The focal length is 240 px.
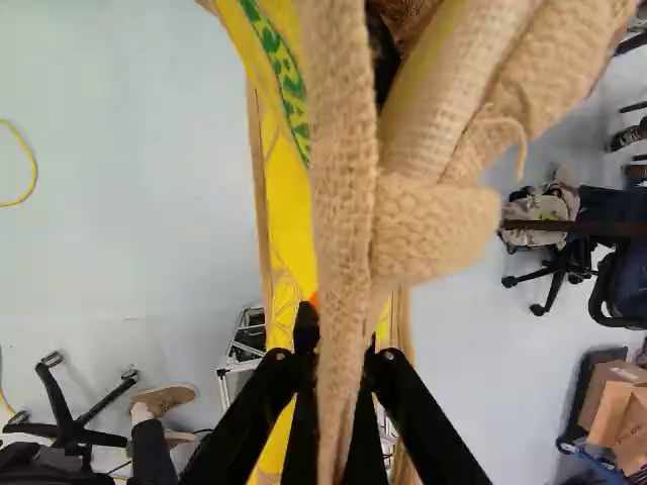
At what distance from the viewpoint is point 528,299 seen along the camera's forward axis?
1578 millimetres

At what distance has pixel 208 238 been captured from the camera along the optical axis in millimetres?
1114

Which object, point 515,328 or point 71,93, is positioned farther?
point 515,328

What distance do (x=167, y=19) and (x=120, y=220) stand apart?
2.780 ft

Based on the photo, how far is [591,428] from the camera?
63.28 inches

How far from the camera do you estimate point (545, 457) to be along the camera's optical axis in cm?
188.1

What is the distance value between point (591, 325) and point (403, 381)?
2.525 meters

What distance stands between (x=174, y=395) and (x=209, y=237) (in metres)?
0.768

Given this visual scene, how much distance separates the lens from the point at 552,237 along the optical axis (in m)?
1.190

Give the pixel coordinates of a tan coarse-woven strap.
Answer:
(343, 191)

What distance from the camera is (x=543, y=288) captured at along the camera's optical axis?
5.219ft

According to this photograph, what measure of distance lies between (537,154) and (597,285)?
2.681ft

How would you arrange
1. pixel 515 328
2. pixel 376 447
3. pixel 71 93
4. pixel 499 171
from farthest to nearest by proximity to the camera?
1. pixel 515 328
2. pixel 499 171
3. pixel 71 93
4. pixel 376 447

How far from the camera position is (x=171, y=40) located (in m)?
0.959

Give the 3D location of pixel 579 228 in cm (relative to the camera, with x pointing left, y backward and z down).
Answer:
(-106.7, -103.6, -10.5)

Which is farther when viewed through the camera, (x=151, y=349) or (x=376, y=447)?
(x=151, y=349)

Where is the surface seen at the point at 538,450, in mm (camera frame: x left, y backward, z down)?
(-1600, -1845, 1543)

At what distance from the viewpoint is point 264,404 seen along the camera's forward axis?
0.105 m
